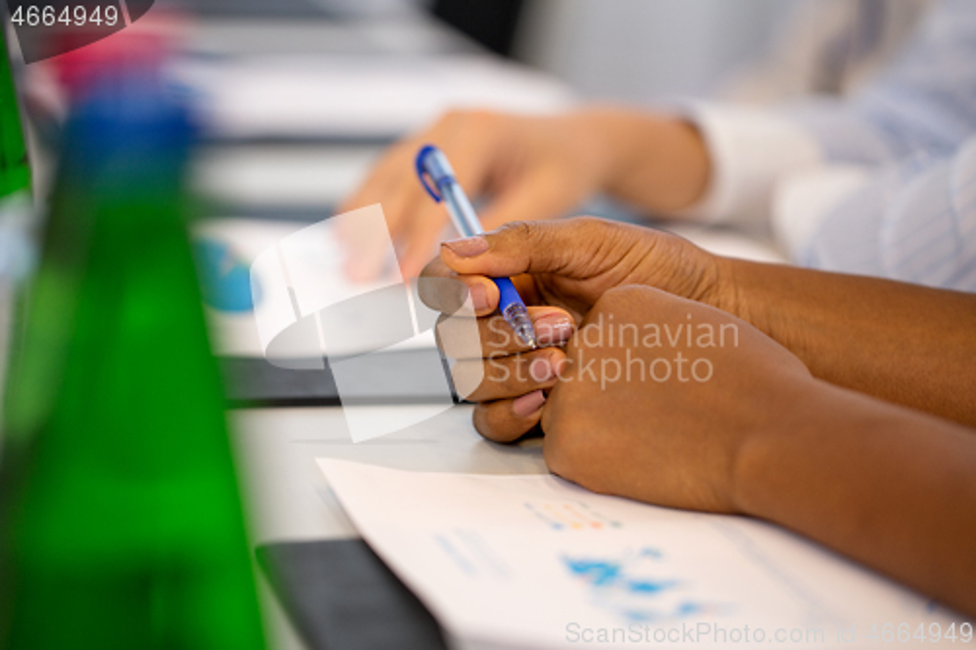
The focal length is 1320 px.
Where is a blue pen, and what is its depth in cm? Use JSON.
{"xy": [471, 227], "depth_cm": 65.2}
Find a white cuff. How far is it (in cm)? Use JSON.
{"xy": [748, 161], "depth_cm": 97.9}
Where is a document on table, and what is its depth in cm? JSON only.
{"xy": [611, 570], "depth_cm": 50.0}
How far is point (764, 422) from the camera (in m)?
0.532
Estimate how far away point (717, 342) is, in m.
0.562
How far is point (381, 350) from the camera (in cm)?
67.6
